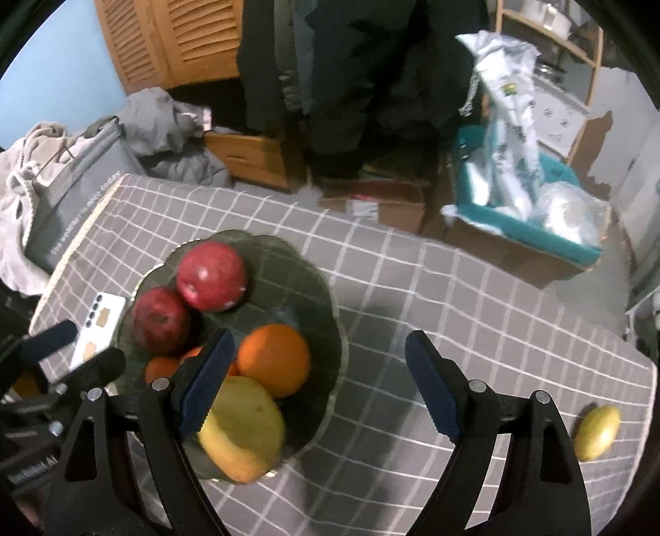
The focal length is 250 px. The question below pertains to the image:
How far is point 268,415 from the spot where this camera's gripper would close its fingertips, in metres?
0.07

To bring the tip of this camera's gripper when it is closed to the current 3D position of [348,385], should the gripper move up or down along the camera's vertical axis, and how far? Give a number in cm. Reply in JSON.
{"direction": "down", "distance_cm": 6.5}

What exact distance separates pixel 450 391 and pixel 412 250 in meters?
0.21

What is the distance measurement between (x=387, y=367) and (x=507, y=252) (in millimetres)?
353

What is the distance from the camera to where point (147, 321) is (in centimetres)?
19.8

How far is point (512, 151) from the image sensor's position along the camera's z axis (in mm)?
318

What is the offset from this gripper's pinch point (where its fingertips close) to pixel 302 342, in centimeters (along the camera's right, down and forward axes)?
(-1.5, 2.4, 6.8)

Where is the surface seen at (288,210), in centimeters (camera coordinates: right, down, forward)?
(-3.7, -6.9, 30.6)

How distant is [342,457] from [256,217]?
276 millimetres

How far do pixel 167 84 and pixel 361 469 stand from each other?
103.6 cm

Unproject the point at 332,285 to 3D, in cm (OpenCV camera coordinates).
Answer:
(1.3, 1.9, 26.3)

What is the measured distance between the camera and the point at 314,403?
192 mm

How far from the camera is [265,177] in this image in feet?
2.63

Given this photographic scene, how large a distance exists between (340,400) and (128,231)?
40.8 cm

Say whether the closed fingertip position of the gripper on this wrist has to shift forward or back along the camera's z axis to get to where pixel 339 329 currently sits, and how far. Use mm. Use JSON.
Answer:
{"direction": "forward", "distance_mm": 65}

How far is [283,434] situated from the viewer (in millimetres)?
144

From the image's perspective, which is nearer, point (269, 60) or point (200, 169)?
point (269, 60)

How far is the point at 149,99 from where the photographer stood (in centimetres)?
50.3

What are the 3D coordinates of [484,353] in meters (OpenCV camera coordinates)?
(0.167, 0.088, 0.207)

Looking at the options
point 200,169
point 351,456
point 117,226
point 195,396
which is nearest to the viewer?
point 195,396

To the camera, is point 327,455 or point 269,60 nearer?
point 327,455

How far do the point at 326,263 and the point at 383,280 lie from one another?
6.3cm

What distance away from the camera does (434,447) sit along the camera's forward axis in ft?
0.55

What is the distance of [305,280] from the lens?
0.779ft

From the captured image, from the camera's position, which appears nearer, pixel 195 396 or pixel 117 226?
pixel 195 396

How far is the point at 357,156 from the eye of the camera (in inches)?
28.06

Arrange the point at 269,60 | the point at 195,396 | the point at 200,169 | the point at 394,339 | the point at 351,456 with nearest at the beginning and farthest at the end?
the point at 195,396
the point at 351,456
the point at 394,339
the point at 269,60
the point at 200,169
